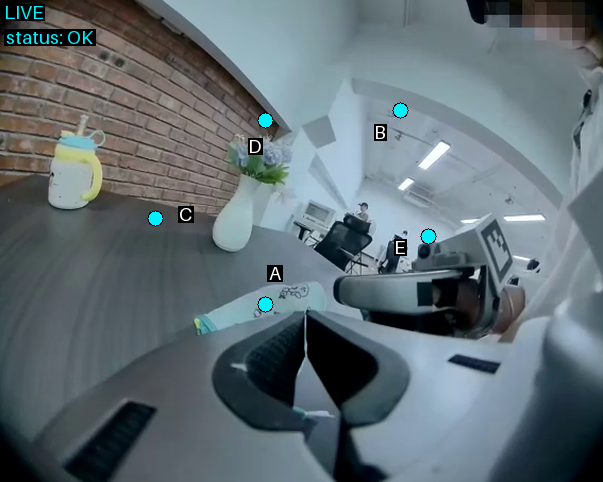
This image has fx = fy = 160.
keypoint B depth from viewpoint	195 cm.
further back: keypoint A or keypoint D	Keypoint D.
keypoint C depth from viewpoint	35 cm.
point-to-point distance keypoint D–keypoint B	254 cm.
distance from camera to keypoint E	462 cm.
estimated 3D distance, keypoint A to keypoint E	621 cm.
